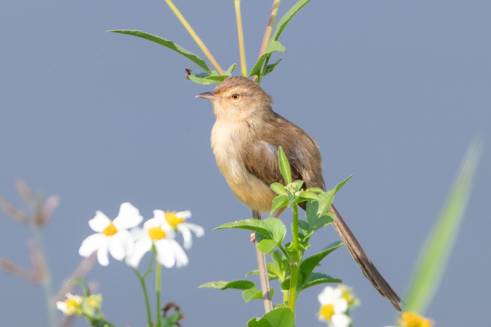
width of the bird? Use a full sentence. To fit around the bird, the fingers should spread 38 millimetres.
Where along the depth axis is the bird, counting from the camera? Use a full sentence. In this image, the depth of the bird is roughly 315 millimetres.
